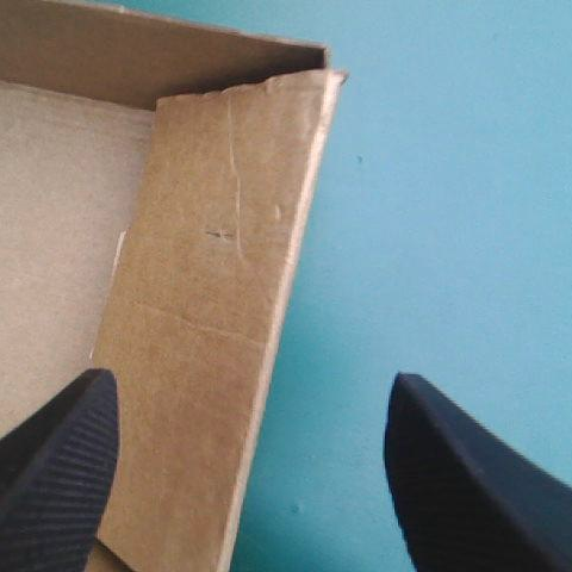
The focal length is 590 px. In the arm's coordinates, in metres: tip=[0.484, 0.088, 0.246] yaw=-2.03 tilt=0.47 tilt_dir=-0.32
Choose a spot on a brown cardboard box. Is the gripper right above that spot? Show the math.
Brown cardboard box: pixel (38, 130)
Spot straight below the gripper: (260, 388)
Gap right in the image ≈ -0.111 m
Gap up in the image ≈ 0.108 m
Image right, in the arm's axes = (cos(yaw), sin(yaw)) = (cos(-2.03), sin(-2.03)) = (-0.443, -0.896)
Image up, in the arm's axes = (-sin(yaw), cos(yaw)) = (0.896, -0.443)
Move = gap right × image right + gap up × image up = -0.111 × (-0.443, -0.896) + 0.108 × (0.896, -0.443) = (0.146, 0.052) m
Target = tip + move = (0.484, 0.088) + (0.146, 0.052) = (0.630, 0.140) m
Distance to move = √(0.146² + 0.052²) = 0.155 m
Lined up (within 0.02 m)? 0.155 ≥ 0.02, so no
